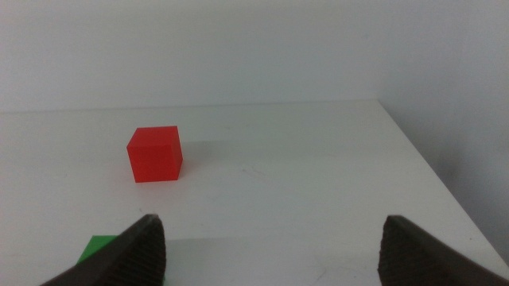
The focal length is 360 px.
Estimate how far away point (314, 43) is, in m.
0.604
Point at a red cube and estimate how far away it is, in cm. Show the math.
Location: (154, 151)
Edges: (152, 127), (156, 180)
Span in pixels = sqrt((156 - 152)^2 + (180 - 127)^2) = 53 px
Real span ≈ 6.7 cm
Depth = focal length * real span / span in pixels = 360 * 6.7 / 53 = 45.5 cm
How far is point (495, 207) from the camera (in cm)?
54.0
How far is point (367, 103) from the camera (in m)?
0.652
